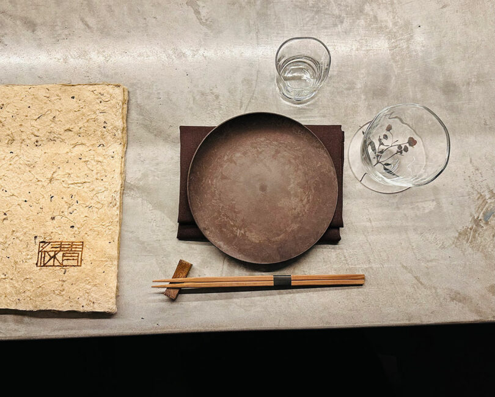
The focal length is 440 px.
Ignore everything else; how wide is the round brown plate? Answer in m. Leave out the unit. 0.164
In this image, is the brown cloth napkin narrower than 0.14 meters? No
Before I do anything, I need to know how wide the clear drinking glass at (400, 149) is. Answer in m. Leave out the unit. 0.091
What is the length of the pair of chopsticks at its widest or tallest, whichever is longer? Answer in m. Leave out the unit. 0.227
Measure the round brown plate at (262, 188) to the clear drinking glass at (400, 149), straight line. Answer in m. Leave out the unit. 0.160
